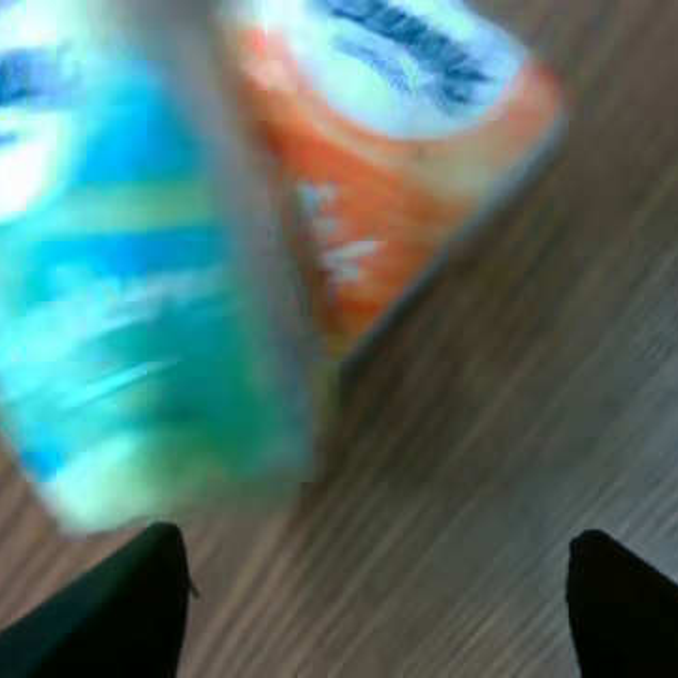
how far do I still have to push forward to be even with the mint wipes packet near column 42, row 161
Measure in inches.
0.3 in.
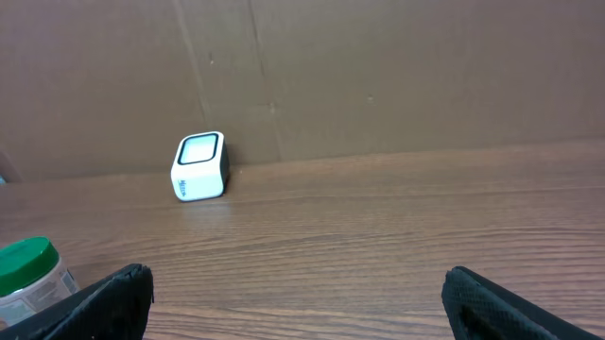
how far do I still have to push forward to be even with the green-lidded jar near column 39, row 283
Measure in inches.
6.5 in.
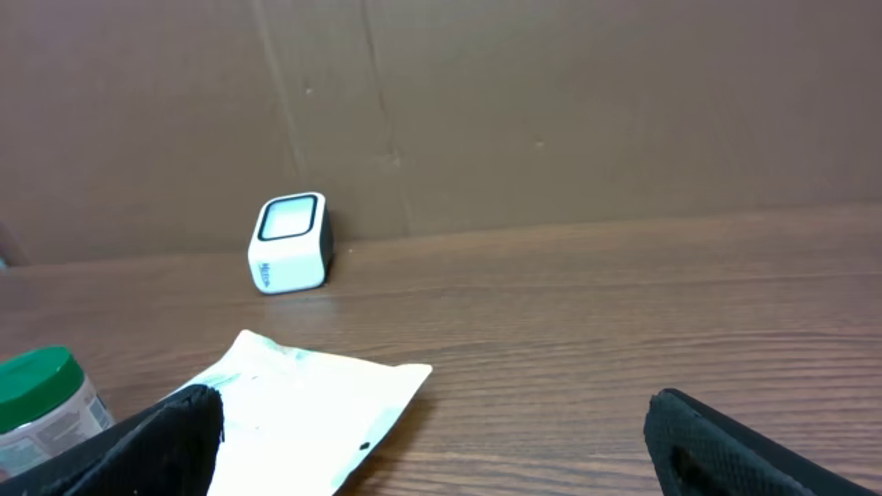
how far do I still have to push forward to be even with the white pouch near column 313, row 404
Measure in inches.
7.1 in.
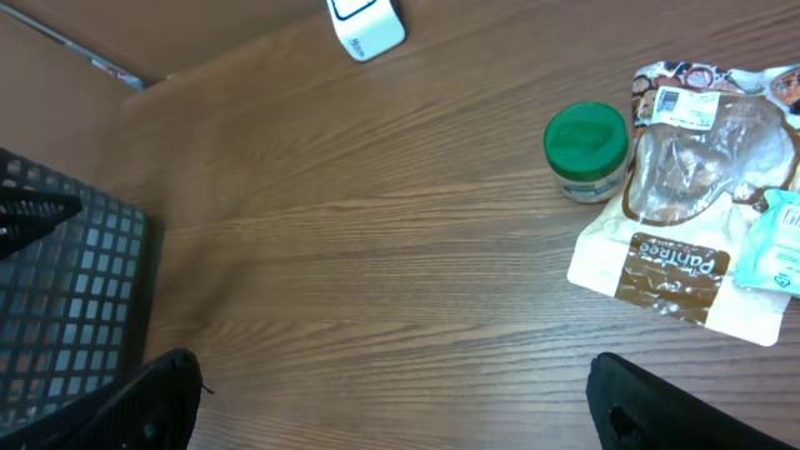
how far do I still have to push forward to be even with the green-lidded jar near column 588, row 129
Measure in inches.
10.6 in.
